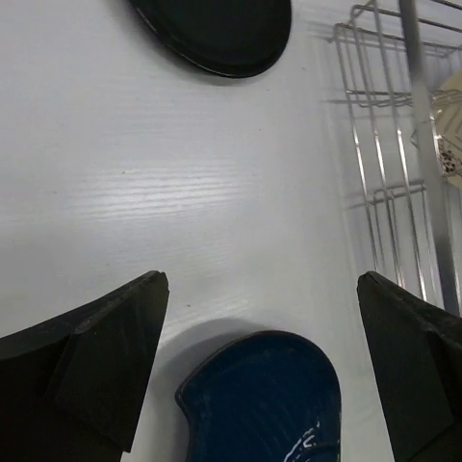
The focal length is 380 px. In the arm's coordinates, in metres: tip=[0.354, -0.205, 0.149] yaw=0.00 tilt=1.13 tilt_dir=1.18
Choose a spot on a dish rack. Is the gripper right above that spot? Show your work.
Dish rack: at (442, 241)
Where the gripper would land: (146, 277)
Error right in the image ~ 0.195 m
Error up in the image ~ 0.026 m
Image right, in the arm's axes = (cos(yaw), sin(yaw)) = (cos(0.00), sin(0.00)) = (1.000, 0.000)
Image up, in the arm's axes = (-sin(yaw), cos(yaw)) = (0.000, 1.000)
Move = error right * image right + error up * image up = 0.195 * (1.000, 0.000) + 0.026 * (0.000, 1.000) = (0.195, 0.026) m
Target = tip + move = (0.354, -0.205) + (0.195, 0.026) = (0.549, -0.179) m
Length of the move = sqrt(0.195**2 + 0.026**2) = 0.197 m
Lined up (within 0.02 m)? 0.197 >= 0.02, so no
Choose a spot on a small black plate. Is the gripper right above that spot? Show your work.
Small black plate: at (234, 38)
Where the gripper would land: (146, 277)
Error right in the image ~ 0.060 m
Error up in the image ~ 0.188 m
Image right, in the arm's axes = (cos(yaw), sin(yaw)) = (cos(0.00), sin(0.00)) = (1.000, 0.000)
Image up, in the arm's axes = (-sin(yaw), cos(yaw)) = (0.000, 1.000)
Move = error right * image right + error up * image up = 0.060 * (1.000, 0.000) + 0.188 * (0.000, 1.000) = (0.060, 0.188) m
Target = tip + move = (0.354, -0.205) + (0.060, 0.188) = (0.414, -0.017) m
Length of the move = sqrt(0.060**2 + 0.188**2) = 0.197 m
Lined up (within 0.02 m)? 0.197 >= 0.02, so no
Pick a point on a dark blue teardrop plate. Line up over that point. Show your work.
Dark blue teardrop plate: at (262, 401)
Where the gripper would land: (146, 277)
Error right in the image ~ 0.086 m
Error up in the image ~ -0.095 m
Image right, in the arm's axes = (cos(yaw), sin(yaw)) = (cos(0.00), sin(0.00)) = (1.000, 0.000)
Image up, in the arm's axes = (-sin(yaw), cos(yaw)) = (0.000, 1.000)
Move = error right * image right + error up * image up = 0.086 * (1.000, 0.000) + (-0.095) * (0.000, 1.000) = (0.086, -0.095) m
Target = tip + move = (0.354, -0.205) + (0.086, -0.095) = (0.440, -0.300) m
Length of the move = sqrt(0.086**2 + (-0.095)**2) = 0.128 m
Lined up to begin with (within 0.02 m)? 0.128 >= 0.02, so no
